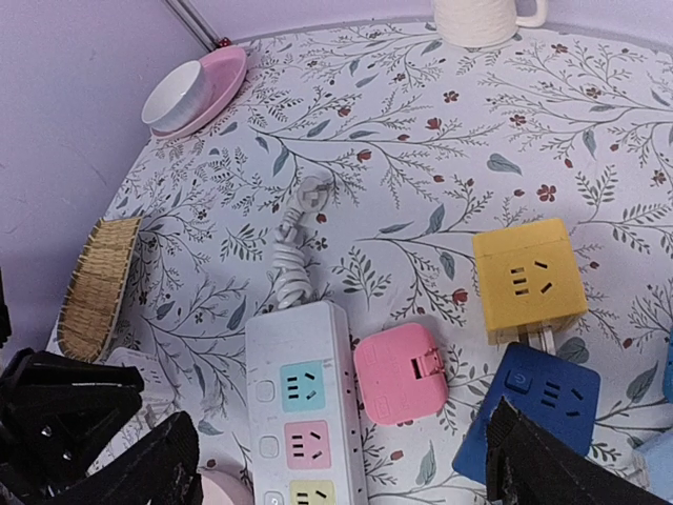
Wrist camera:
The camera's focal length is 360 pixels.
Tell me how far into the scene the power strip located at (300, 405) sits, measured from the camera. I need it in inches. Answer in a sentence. The power strip located at (300, 405) sits 9.1in from the camera.
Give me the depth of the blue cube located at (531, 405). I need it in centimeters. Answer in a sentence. The depth of the blue cube located at (531, 405) is 14.3cm.
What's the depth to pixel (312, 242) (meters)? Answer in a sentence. Pixel (312, 242) is at a depth of 0.319m.
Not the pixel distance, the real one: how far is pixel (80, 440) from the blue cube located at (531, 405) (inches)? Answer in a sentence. The Euclidean distance from pixel (80, 440) to the blue cube located at (531, 405) measures 10.0in.
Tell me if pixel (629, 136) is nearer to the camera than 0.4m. yes
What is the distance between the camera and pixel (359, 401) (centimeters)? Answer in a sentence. Looking through the camera, pixel (359, 401) is about 24.6cm away.
